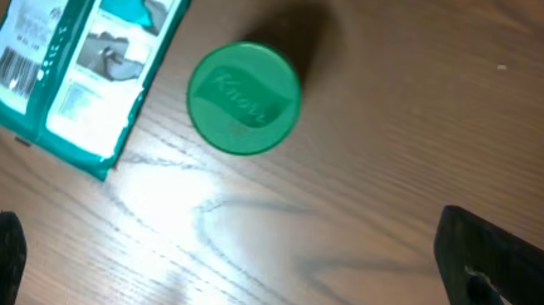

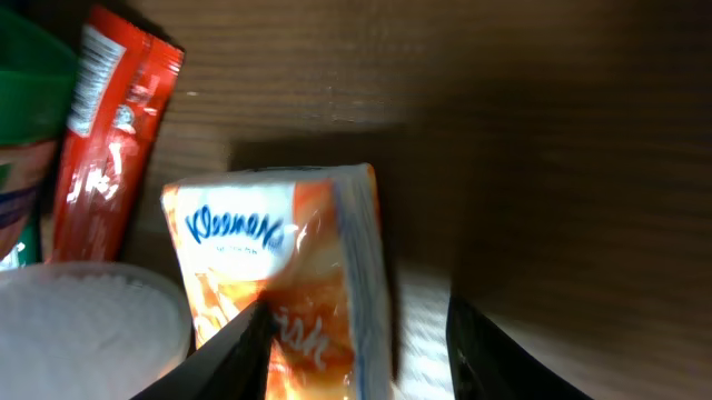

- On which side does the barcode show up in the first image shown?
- left
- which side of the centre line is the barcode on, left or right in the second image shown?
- left
